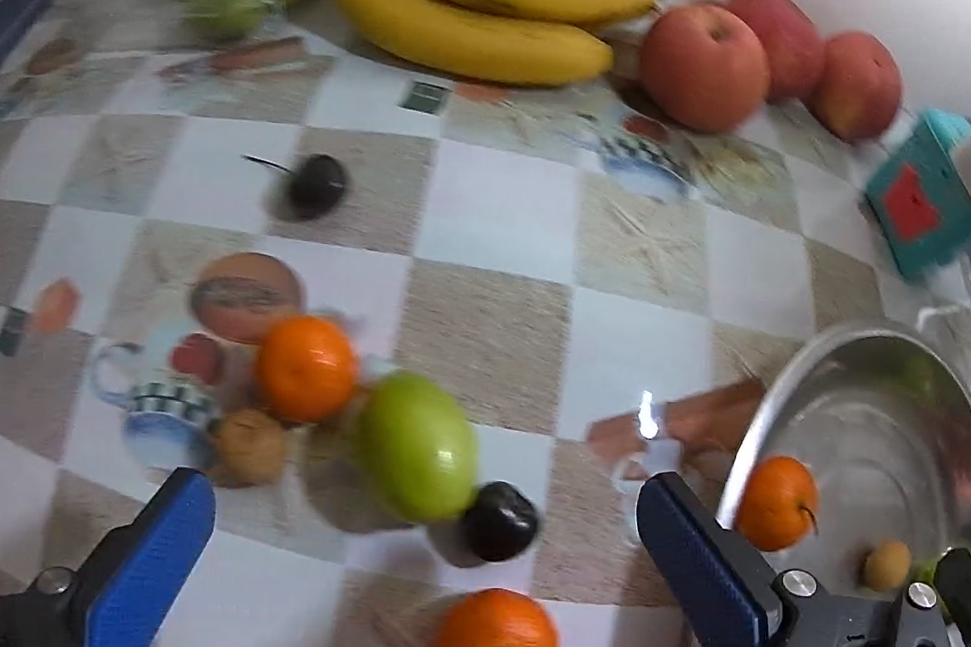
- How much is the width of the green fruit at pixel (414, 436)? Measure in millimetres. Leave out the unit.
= 35
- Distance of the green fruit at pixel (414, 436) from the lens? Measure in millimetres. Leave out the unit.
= 147
